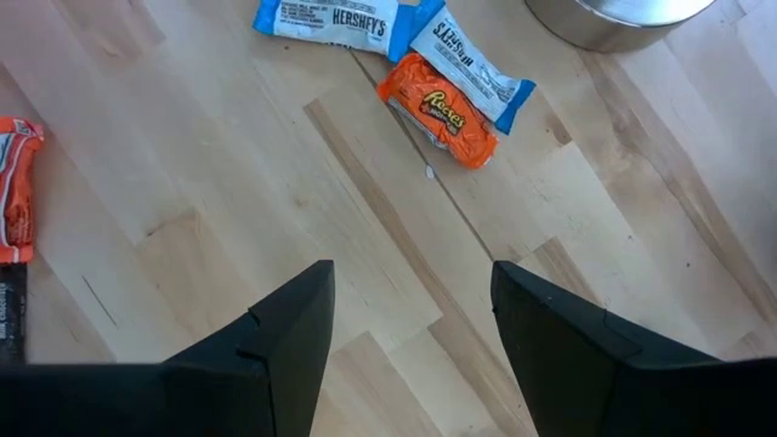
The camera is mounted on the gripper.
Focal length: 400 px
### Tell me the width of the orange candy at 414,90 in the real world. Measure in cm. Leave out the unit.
3.1

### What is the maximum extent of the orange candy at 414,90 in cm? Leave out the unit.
7.7

